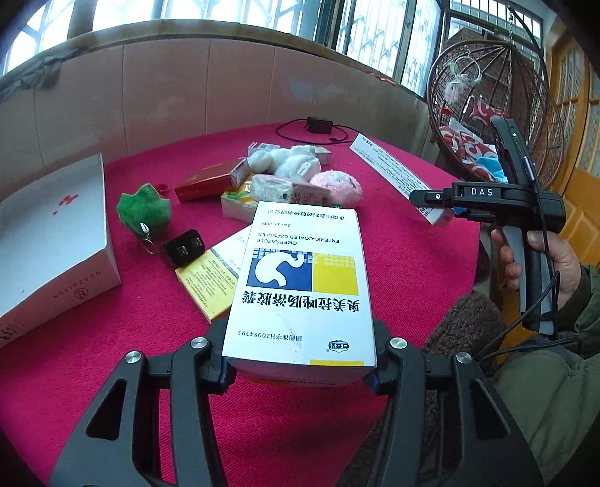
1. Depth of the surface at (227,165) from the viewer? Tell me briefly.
The depth of the surface at (227,165) is 25.4 cm.
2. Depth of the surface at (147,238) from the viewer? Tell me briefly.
The depth of the surface at (147,238) is 17.6 cm.
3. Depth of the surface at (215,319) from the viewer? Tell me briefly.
The depth of the surface at (215,319) is 13.2 cm.
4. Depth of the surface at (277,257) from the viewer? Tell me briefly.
The depth of the surface at (277,257) is 8.6 cm.
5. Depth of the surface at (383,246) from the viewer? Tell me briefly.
The depth of the surface at (383,246) is 24.8 cm.
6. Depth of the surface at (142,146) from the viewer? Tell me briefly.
The depth of the surface at (142,146) is 37.7 cm.
